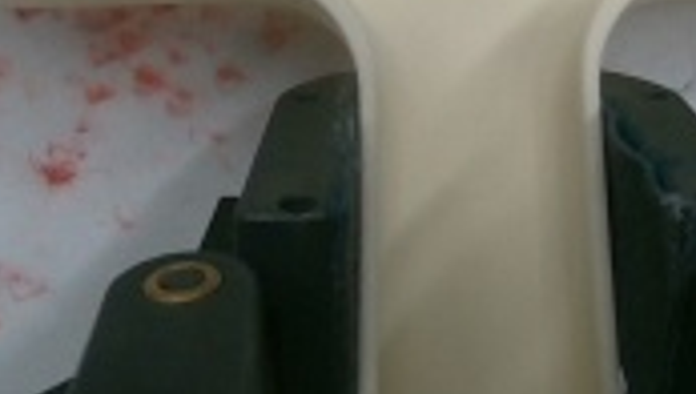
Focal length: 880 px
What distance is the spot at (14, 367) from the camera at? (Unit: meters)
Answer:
Around 0.118 meters.
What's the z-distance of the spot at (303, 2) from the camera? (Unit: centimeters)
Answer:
9.3 centimeters, roughly.
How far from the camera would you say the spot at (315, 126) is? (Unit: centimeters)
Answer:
The depth is 8.1 centimeters.
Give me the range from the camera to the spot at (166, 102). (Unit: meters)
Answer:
Depth: 0.118 meters.
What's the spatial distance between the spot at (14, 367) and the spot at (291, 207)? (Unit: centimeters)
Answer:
6.6 centimeters or so.
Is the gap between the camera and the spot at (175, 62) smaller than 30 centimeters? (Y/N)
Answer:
Y
